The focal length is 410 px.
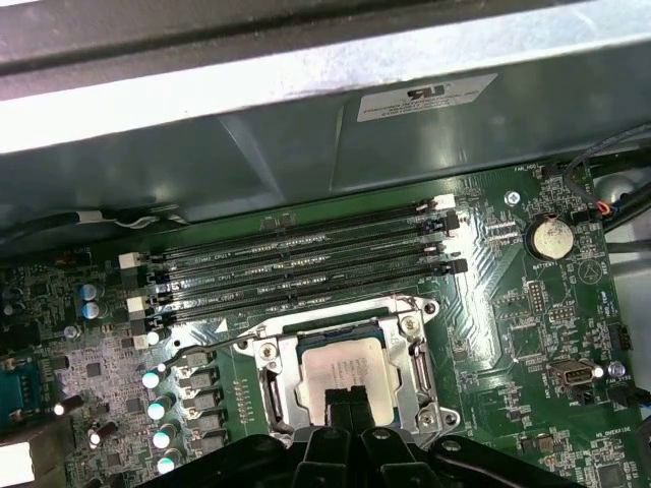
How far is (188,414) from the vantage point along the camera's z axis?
19.7 centimetres

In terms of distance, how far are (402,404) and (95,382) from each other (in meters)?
0.151

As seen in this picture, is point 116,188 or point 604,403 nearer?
point 116,188

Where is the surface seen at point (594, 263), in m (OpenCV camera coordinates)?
(0.138, 0.008, 0.204)

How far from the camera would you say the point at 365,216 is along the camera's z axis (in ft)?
0.658

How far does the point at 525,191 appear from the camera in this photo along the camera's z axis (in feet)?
0.671

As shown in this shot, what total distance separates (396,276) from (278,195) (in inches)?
2.77

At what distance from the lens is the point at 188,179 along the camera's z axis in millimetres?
133

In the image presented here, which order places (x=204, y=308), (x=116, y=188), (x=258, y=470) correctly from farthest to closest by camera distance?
(x=204, y=308) > (x=116, y=188) > (x=258, y=470)

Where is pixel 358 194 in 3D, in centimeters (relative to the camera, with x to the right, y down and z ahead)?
(1.7, -2.6, 19.5)

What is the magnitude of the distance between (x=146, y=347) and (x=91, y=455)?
2.39 inches

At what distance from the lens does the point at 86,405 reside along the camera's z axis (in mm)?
197

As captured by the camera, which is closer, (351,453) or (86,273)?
(351,453)

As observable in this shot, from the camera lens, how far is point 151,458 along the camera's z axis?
197 mm

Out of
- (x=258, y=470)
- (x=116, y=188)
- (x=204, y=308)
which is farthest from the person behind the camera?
(x=204, y=308)

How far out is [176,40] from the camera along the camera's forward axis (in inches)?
2.06

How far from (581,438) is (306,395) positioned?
0.140m

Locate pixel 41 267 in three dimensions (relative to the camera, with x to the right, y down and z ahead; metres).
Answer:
(-0.141, 0.010, 0.199)

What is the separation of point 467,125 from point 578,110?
0.041 metres

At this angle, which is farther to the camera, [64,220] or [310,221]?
[310,221]

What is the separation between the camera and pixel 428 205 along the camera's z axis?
19.3 centimetres

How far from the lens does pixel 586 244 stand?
0.204 m

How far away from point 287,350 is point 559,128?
0.483ft
